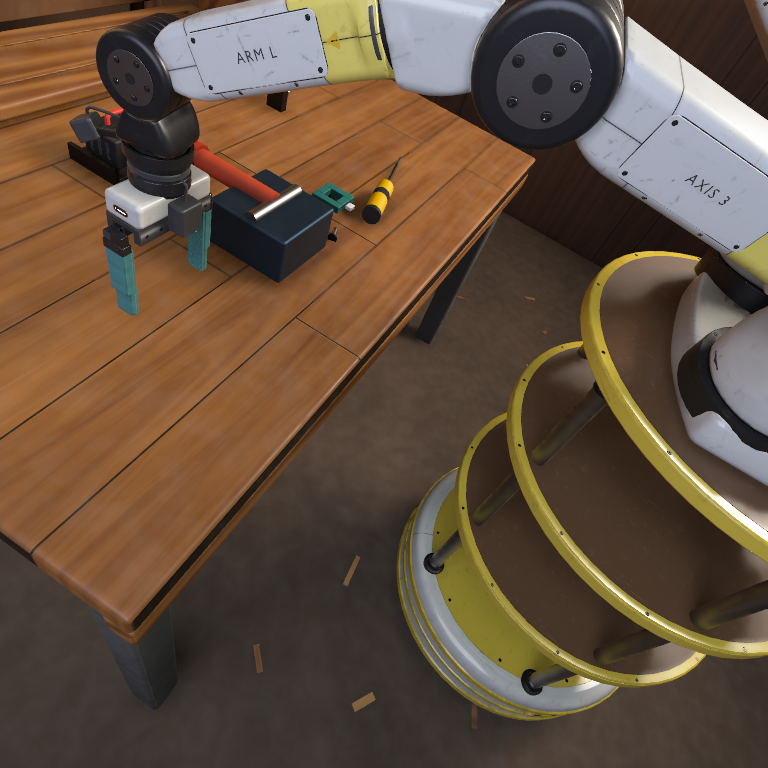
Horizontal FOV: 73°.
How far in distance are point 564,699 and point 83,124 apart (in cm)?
125.5

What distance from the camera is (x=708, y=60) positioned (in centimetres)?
194.1

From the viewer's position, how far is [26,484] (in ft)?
1.753

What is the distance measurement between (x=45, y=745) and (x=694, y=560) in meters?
1.166

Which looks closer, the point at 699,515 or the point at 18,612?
the point at 699,515

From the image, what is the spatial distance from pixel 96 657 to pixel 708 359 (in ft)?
3.960

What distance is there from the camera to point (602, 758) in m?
1.205

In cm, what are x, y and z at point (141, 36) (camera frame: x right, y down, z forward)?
(-20.3, -29.1, 43.5)

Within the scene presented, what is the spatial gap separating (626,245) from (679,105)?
7.761ft

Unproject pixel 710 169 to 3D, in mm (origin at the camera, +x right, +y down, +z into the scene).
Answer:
(241, -158, 385)

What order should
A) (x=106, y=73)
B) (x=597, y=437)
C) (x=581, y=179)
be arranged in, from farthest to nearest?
(x=581, y=179) → (x=597, y=437) → (x=106, y=73)

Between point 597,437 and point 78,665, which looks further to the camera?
point 78,665

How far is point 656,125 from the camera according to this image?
1.220ft

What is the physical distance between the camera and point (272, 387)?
69.5 centimetres

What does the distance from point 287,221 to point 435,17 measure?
47.2 centimetres

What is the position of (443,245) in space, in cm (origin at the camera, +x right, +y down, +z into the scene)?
(11.6, -27.1, 101.8)

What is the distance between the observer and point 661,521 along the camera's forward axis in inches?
31.71

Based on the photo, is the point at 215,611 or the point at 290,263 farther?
the point at 215,611

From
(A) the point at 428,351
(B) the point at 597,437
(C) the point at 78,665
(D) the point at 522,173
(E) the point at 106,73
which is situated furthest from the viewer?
(A) the point at 428,351

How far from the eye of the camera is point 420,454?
158.7cm

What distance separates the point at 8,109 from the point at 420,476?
1.233 metres

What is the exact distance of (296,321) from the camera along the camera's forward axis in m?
0.782

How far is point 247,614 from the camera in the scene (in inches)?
46.48
